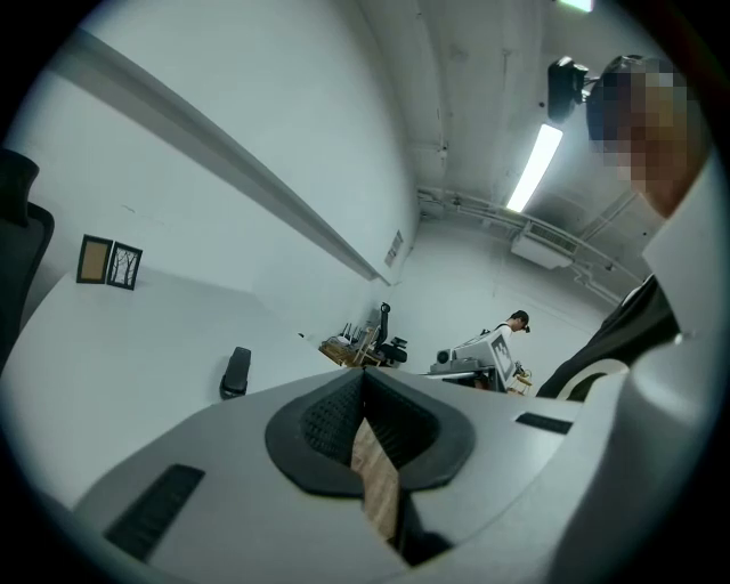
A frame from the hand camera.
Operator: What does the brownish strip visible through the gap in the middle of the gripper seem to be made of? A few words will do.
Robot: Wood, or something wood-look
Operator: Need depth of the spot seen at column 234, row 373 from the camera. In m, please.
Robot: approximately 0.31 m
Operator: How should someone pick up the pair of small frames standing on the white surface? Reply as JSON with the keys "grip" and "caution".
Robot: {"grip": "Hold both frames by their dark outer edges and lift them together", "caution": "Keep them upright and avoid pressing on the front faces"}
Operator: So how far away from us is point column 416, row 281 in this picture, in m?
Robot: approximately 2.97 m
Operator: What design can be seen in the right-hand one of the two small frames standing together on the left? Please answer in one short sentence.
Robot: It shows dark, branching lines like bare trees on a pale background.
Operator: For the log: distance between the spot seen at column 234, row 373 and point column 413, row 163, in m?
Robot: approximately 2.70 m
